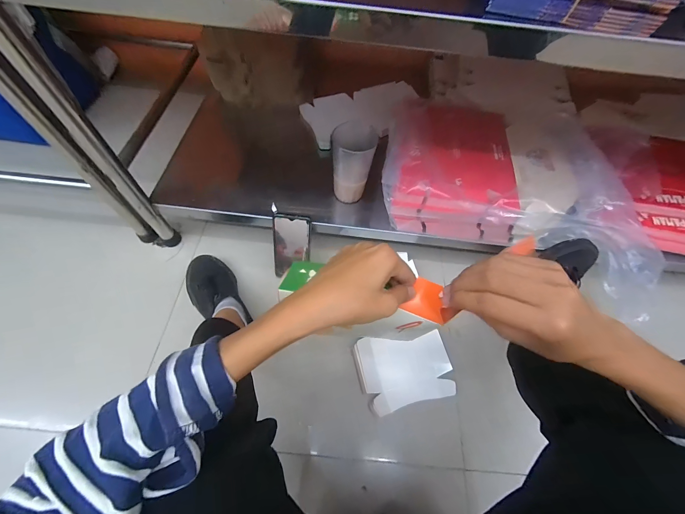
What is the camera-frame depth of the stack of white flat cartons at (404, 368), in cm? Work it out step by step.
Edges: (359, 381), (447, 355)
Actual size across the view ≈ 18.0 cm
Size in pixels = sqrt((447 - 359)^2 + (381 - 355)^2) = 92 px
Focal length ≈ 290 px
Depth = focal length * actual size / size in pixels = 290 * 18.0 / 92 = 56.7 cm
